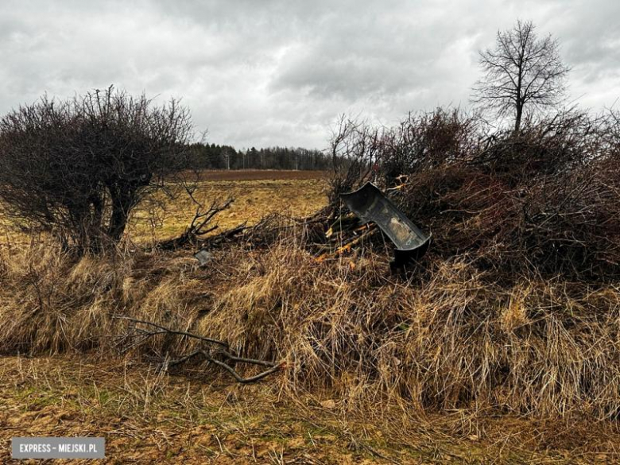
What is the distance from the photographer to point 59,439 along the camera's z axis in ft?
8.25

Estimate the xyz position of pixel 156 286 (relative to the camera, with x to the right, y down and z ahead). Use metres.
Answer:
(-1.79, 0.63, 4.49)

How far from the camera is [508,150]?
202 inches

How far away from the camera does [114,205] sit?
19.1ft

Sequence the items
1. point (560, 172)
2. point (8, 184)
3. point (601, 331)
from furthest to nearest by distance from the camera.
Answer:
point (8, 184), point (560, 172), point (601, 331)

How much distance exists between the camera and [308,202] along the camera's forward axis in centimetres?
1473

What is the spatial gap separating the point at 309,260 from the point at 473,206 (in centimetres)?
209

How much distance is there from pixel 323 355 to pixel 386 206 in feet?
7.44

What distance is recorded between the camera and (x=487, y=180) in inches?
194

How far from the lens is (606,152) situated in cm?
460

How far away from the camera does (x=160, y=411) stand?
288 cm

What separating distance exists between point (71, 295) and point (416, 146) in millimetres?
5214

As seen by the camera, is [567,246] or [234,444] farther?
[567,246]

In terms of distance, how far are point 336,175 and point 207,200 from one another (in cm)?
1313

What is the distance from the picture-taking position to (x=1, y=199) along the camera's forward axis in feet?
18.7

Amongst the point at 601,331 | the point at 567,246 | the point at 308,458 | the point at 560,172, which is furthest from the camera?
the point at 560,172

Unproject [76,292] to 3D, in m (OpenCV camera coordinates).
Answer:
(-2.77, 0.71, 4.54)

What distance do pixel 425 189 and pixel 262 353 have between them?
2959 millimetres

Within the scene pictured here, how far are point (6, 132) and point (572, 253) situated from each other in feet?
24.5

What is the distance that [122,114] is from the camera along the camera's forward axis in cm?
566

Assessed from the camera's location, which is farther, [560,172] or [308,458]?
[560,172]

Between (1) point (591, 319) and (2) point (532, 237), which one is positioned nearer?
(1) point (591, 319)

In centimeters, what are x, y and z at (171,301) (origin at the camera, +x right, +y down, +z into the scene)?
(-148, 74, 409)
